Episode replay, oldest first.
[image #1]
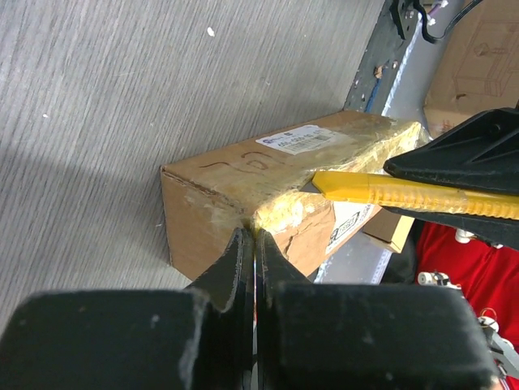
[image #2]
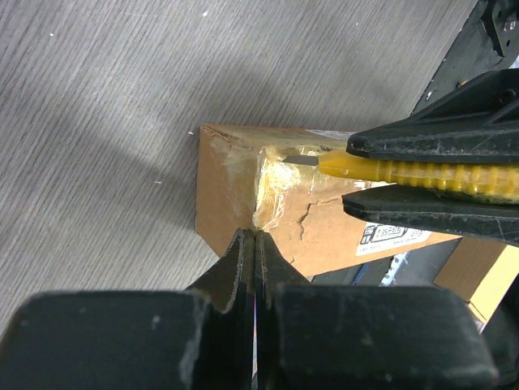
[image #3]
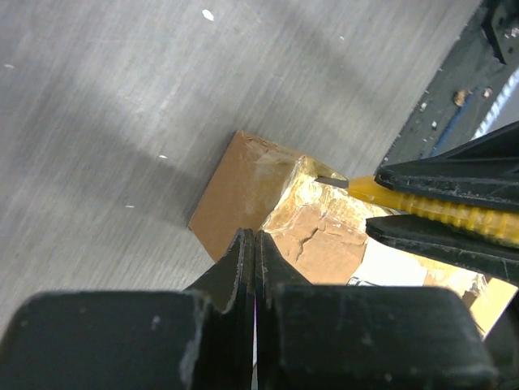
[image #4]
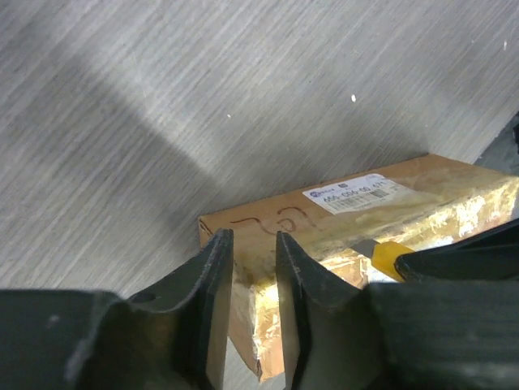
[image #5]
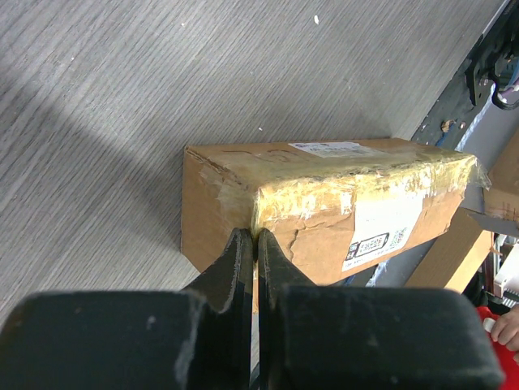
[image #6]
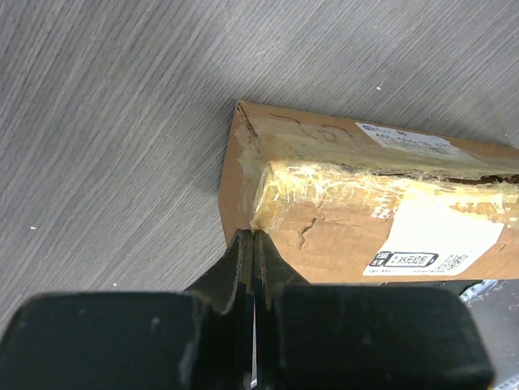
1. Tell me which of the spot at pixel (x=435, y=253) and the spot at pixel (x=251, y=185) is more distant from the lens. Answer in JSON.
{"estimate": "spot at pixel (x=435, y=253)"}
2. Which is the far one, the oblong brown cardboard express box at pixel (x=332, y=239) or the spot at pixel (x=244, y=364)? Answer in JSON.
{"estimate": "oblong brown cardboard express box at pixel (x=332, y=239)"}
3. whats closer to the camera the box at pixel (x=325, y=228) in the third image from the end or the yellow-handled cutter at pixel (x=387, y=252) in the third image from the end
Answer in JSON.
{"estimate": "yellow-handled cutter"}
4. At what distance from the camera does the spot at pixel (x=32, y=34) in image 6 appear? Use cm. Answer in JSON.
{"estimate_cm": 15.0}
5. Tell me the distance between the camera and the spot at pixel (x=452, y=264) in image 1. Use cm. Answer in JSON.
{"estimate_cm": 97.0}
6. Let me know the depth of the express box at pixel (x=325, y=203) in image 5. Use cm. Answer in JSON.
{"estimate_cm": 15.8}
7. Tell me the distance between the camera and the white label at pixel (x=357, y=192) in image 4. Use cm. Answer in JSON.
{"estimate_cm": 22.2}
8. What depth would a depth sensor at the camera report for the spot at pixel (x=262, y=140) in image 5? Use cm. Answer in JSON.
{"estimate_cm": 21.6}
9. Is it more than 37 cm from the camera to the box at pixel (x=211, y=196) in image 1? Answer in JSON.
{"estimate": false}
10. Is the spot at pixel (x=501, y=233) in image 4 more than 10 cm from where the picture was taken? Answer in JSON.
{"estimate": true}
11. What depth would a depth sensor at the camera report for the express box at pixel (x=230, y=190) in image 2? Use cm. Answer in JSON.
{"estimate_cm": 15.8}
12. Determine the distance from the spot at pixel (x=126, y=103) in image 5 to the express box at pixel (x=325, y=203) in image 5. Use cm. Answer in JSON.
{"estimate_cm": 10.9}
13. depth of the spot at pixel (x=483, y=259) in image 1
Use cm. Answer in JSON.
{"estimate_cm": 93.2}
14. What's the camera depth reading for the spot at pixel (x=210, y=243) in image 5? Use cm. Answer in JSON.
{"estimate_cm": 16.9}
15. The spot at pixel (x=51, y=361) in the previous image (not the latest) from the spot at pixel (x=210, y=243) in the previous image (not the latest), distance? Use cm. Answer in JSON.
{"estimate_cm": 14.0}
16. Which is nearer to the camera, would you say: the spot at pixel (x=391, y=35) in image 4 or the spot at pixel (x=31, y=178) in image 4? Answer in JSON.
{"estimate": "spot at pixel (x=31, y=178) in image 4"}
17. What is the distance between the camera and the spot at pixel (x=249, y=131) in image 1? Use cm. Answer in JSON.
{"estimate_cm": 22.8}
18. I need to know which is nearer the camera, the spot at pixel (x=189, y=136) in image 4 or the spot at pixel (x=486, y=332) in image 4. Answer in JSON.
{"estimate": "spot at pixel (x=486, y=332) in image 4"}
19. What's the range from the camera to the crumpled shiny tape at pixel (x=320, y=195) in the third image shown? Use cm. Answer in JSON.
{"estimate_cm": 15.8}
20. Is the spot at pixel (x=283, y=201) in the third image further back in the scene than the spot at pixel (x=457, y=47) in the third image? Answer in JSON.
{"estimate": false}
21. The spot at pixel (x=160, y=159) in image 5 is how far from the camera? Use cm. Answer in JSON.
{"estimate_cm": 17.6}
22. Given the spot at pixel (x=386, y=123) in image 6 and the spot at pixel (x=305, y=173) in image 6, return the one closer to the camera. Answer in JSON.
{"estimate": "spot at pixel (x=305, y=173) in image 6"}
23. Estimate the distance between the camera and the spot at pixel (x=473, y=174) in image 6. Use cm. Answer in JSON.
{"estimate_cm": 16.3}
